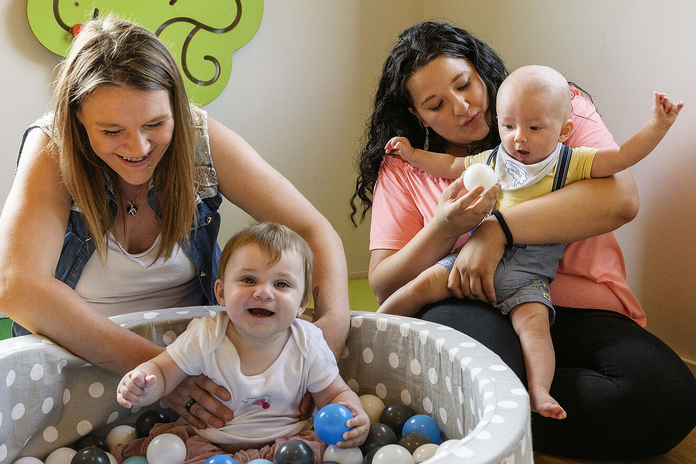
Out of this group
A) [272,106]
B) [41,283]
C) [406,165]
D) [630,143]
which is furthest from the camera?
[272,106]

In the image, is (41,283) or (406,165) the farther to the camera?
(406,165)

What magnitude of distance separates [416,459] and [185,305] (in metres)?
0.72

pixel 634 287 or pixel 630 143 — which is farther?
pixel 634 287

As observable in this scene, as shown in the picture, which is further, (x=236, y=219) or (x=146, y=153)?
(x=236, y=219)

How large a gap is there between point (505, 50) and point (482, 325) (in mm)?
1414

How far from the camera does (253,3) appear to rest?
3049 millimetres

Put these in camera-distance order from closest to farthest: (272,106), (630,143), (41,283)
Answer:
(41,283) < (630,143) < (272,106)

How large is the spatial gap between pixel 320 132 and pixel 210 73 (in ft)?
1.77

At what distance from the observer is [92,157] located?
5.10 ft

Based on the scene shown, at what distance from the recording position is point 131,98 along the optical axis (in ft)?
4.59

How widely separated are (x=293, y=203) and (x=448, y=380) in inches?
20.3

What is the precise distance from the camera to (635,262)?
237cm

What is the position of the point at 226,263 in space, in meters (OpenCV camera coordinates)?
(-0.22, 0.06, 1.46)

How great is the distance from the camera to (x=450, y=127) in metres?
1.95

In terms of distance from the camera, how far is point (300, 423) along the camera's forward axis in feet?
5.09

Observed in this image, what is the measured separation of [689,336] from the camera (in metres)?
2.25

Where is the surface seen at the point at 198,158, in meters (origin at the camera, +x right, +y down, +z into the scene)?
(-0.32, -0.16, 1.69)

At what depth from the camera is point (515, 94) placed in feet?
5.60

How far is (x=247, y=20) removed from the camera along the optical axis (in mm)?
3046

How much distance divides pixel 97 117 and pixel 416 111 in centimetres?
87

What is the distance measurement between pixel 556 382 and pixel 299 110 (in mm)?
1820

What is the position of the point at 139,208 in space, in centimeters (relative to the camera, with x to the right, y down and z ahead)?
(-44, -5, 169)
